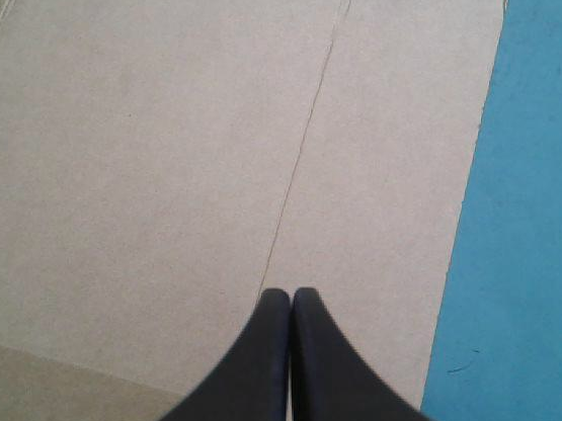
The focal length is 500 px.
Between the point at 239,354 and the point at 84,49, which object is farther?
the point at 84,49

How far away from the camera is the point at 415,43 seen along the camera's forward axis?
310 millimetres

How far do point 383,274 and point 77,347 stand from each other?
17.0 cm

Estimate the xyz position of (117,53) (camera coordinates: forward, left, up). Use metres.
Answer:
(0.297, 0.097, 0.094)

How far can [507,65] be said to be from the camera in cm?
31.2

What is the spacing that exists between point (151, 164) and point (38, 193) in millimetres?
63

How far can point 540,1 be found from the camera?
32.0 cm

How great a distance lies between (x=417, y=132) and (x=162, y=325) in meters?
0.185

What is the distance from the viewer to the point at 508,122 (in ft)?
1.003

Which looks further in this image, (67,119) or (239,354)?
(67,119)

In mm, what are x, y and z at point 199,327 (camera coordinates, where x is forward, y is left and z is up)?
(276, 44, -64)

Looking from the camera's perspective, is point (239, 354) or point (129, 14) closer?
point (239, 354)

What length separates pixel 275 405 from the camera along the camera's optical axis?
7.3 cm

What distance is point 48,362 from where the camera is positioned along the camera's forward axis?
0.268 m

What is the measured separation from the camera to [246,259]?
283 mm

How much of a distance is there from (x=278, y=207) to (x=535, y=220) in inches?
5.96

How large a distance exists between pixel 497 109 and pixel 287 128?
0.130m

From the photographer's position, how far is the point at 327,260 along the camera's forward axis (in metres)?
0.285

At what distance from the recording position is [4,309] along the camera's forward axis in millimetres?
271

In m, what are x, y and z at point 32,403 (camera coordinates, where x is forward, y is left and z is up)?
(0.264, 0.128, -0.099)

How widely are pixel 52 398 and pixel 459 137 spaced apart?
0.269 meters
